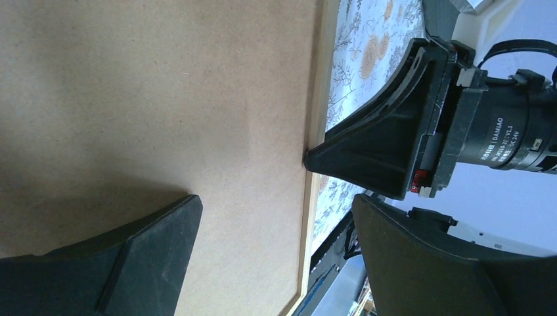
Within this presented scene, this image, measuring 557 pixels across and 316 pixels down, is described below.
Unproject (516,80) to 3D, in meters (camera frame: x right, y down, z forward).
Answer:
(0.147, -0.050, 0.173)

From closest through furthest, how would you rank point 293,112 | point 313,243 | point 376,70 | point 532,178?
point 293,112 → point 376,70 → point 313,243 → point 532,178

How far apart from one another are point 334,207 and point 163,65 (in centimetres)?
30.9

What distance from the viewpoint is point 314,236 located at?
0.35m

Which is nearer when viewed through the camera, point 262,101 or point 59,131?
point 59,131

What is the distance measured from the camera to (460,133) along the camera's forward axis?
166mm

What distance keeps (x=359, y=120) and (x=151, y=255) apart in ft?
0.54

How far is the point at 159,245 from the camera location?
0.325 feet

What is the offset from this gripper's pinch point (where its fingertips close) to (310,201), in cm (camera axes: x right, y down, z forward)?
(3.1, 1.9, 11.5)

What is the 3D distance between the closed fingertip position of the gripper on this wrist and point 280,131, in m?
0.06

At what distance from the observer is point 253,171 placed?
185 millimetres

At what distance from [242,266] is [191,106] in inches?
5.31

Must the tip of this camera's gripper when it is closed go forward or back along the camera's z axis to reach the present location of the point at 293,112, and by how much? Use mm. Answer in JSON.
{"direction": "forward", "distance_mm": 50}

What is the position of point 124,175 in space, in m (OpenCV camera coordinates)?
(-0.063, 0.006, 0.114)

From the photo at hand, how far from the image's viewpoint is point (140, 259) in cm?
8.6

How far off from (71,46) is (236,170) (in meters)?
0.10

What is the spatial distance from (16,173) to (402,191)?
0.20 metres

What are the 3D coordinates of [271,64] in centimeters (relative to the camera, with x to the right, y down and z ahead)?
(-0.5, -5.6, 16.3)

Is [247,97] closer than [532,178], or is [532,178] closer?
[247,97]

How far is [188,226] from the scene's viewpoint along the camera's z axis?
0.13 m

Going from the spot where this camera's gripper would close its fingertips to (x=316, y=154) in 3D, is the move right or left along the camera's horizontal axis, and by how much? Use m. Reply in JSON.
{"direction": "right", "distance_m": 0.031}

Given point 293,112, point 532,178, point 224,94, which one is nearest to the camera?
point 224,94

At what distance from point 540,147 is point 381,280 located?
0.464 ft

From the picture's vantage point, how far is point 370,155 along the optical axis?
0.20 m

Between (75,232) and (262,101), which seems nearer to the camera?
(75,232)

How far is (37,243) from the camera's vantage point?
9.7 cm

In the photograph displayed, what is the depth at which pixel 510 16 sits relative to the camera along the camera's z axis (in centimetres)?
15.4
